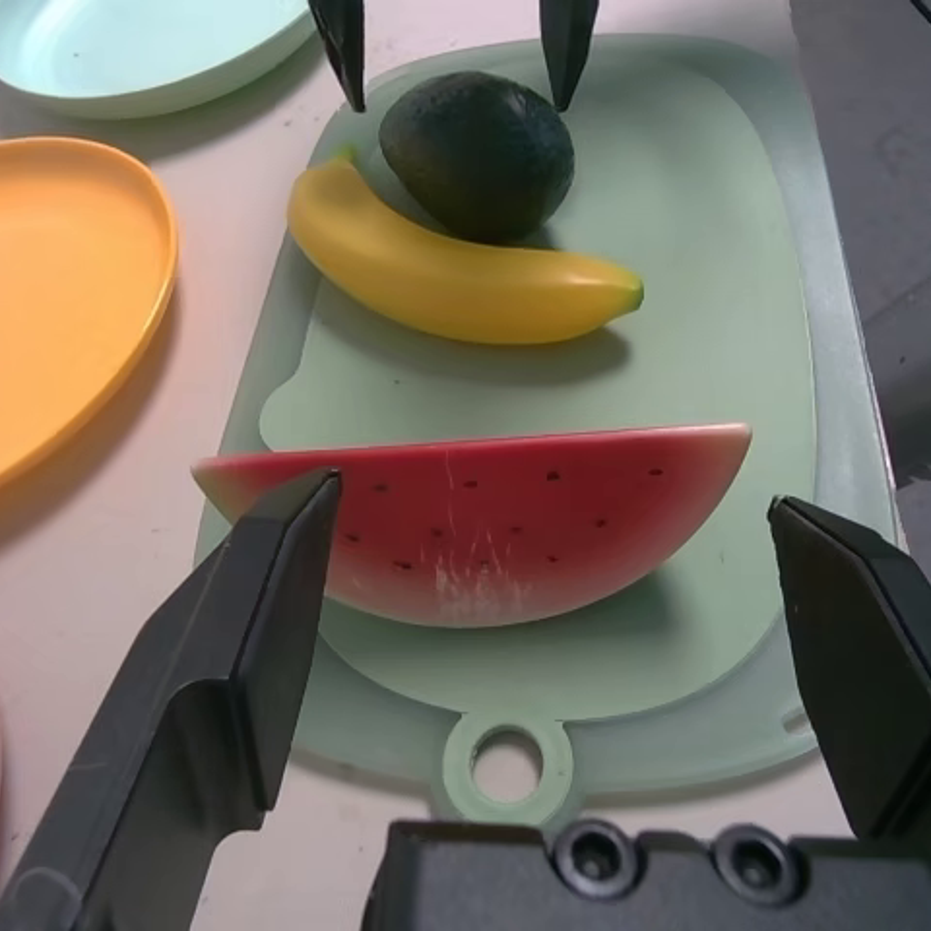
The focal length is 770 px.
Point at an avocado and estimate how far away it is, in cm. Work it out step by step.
Location: (478, 146)
Edge pixels: (417, 86), (548, 216)
Size in pixels = sqrt((548 - 417)**2 + (216 - 86)**2) = 185 px
Physical size ~ 6.0 cm
Distance from the camera = focal length * physical size / size in pixels = 770 * 6.0 / 185 = 25.0 cm
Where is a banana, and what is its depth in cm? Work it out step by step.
Location: (456, 289)
Edge pixels: (289, 206), (596, 329)
Size in pixels = sqrt((596 - 289)**2 + (329 - 206)**2) = 331 px
Physical size ~ 11.4 cm
Distance from the camera = focal length * physical size / size in pixels = 770 * 11.4 / 331 = 26.5 cm
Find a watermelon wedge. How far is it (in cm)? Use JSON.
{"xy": [524, 528], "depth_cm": 16.9}
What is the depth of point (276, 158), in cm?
32.4
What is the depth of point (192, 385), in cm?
26.5
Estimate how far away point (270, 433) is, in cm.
24.5
